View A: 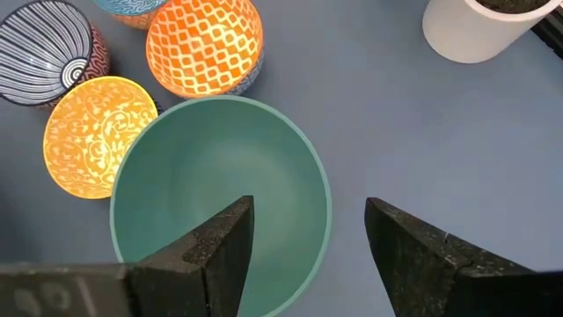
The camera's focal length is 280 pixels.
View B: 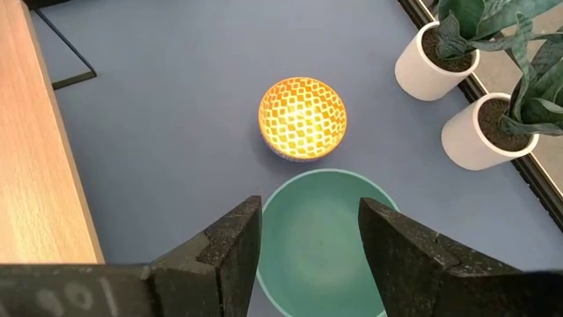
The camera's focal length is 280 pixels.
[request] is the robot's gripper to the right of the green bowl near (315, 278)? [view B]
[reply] no
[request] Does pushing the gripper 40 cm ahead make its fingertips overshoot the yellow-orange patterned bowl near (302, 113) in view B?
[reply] yes
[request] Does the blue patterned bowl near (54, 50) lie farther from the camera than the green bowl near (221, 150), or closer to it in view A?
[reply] farther
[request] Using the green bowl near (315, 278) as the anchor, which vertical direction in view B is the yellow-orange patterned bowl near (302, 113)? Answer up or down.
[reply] up
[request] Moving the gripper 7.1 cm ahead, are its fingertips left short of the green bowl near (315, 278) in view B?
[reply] yes
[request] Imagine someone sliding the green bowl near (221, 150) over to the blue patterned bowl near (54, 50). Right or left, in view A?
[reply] left
